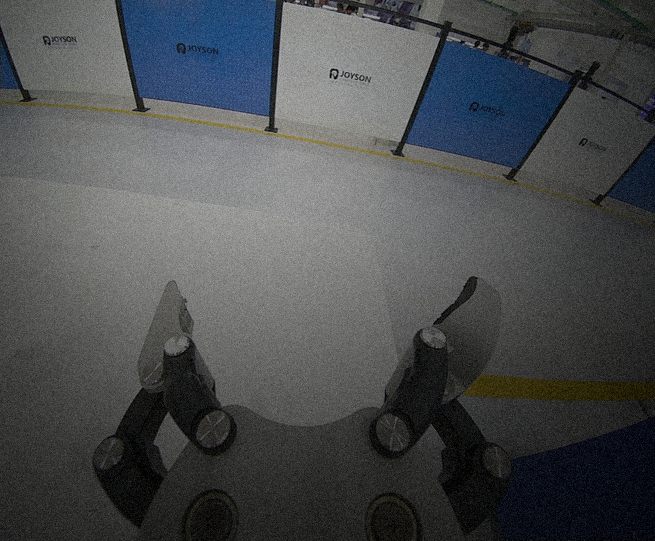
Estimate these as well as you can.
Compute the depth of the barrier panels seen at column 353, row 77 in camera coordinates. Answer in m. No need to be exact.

2.1 m

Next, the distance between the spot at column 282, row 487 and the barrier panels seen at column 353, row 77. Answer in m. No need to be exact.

2.6 m

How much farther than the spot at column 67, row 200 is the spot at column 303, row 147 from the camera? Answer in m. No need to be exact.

2.0 m

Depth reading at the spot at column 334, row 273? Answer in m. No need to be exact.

0.4 m

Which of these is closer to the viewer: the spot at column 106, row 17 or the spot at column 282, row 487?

the spot at column 282, row 487

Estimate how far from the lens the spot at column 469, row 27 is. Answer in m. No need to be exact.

3.2 m

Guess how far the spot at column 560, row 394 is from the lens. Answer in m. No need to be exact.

1.1 m

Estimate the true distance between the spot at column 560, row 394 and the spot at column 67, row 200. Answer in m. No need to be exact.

1.9 m

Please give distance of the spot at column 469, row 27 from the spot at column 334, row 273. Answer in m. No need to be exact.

4.9 m

